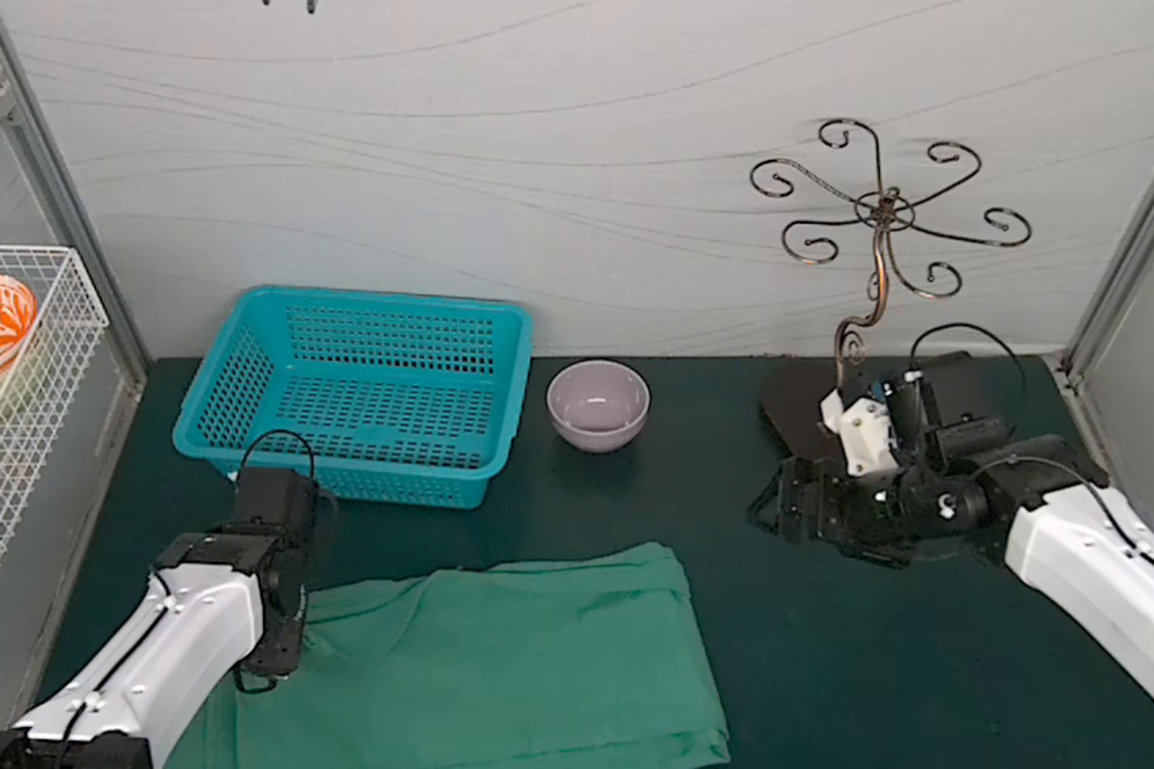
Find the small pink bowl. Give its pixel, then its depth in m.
(597, 404), 1.145 m
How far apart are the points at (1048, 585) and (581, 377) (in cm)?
63.1
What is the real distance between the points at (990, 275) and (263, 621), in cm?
92.2
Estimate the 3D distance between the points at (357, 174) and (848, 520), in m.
0.642
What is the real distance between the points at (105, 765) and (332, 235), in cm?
77.3
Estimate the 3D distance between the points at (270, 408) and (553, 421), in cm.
34.3
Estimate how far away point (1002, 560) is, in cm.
61.4
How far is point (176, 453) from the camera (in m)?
1.017
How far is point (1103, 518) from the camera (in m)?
0.568
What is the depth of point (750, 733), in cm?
92.9
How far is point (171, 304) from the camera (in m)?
1.172
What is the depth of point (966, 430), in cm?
66.7
